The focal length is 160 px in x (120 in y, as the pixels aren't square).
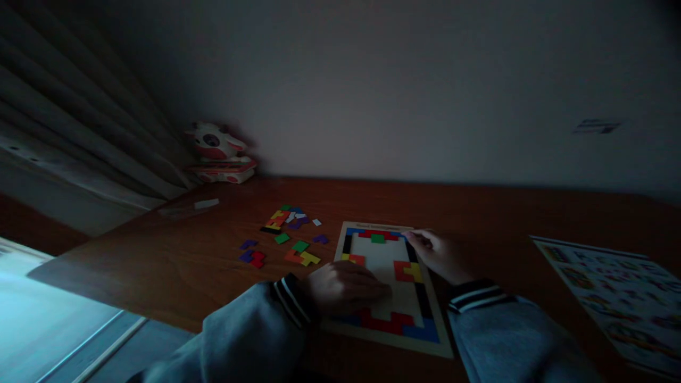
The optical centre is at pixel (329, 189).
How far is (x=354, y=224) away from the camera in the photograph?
0.43 m

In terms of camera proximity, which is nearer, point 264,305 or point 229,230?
point 264,305

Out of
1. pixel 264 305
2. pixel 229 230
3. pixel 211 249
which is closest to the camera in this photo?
pixel 264 305

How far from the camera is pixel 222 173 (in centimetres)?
67.2

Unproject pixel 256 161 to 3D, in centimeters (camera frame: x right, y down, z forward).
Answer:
(-32.2, -16.1, 72.3)

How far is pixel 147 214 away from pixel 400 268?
0.79m

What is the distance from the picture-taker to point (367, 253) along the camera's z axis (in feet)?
1.15

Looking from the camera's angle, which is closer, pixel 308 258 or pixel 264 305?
pixel 264 305

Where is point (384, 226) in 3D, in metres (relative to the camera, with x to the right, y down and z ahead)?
(0.138, 0.125, 0.417)

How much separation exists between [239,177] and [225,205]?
18.0 cm

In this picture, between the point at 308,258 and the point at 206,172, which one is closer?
the point at 308,258

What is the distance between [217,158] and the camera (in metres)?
0.67

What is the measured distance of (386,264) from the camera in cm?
32.5

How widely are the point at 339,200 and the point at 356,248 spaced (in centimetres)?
21.4

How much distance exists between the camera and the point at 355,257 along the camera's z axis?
34.3 cm

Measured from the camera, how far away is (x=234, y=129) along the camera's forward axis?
629 mm

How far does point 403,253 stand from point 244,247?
364 mm

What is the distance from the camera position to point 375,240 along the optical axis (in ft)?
1.25

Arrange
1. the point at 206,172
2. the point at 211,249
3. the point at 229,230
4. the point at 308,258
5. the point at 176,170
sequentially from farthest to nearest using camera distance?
the point at 206,172 → the point at 176,170 → the point at 229,230 → the point at 211,249 → the point at 308,258

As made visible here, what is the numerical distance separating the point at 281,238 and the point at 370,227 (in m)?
0.23

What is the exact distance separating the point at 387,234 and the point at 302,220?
0.755 ft

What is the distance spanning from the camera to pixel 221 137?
627 millimetres

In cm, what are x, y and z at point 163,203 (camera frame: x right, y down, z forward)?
(-60.5, 6.8, 59.6)
